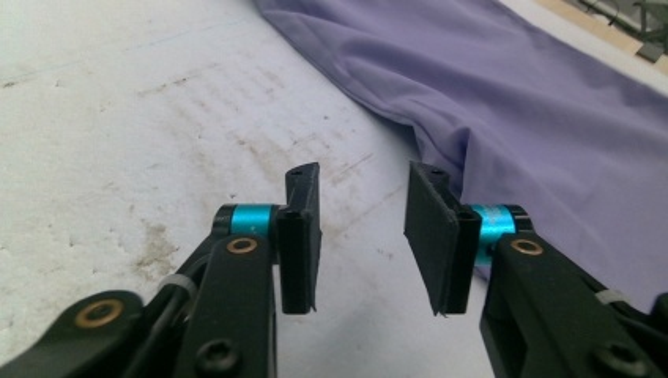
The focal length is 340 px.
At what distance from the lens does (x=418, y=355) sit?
0.121 meters

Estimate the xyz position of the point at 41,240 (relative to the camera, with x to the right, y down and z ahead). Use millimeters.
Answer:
(-104, 18, 121)

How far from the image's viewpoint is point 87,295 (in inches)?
4.46

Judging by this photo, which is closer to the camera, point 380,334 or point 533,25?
point 380,334

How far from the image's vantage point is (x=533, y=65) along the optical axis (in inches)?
10.20

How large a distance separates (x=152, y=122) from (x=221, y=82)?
4.4cm

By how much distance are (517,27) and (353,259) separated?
0.882ft

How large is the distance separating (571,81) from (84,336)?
0.316 metres

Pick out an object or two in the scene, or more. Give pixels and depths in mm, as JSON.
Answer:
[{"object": "mat", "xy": [542, 136], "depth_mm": 209}, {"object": "shorts", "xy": [511, 101], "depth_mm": 213}]

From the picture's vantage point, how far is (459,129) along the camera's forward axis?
0.177 meters

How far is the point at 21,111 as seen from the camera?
15.3 cm

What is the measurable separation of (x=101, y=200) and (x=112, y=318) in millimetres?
99

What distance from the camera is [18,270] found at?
0.374 feet

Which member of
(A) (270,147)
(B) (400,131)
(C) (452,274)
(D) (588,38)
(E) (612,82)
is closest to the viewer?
(C) (452,274)

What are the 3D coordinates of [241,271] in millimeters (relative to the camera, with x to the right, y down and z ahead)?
(-17, 15, 63)

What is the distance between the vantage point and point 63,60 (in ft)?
0.578

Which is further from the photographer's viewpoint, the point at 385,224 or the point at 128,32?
the point at 128,32

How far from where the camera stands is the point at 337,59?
8.38 inches
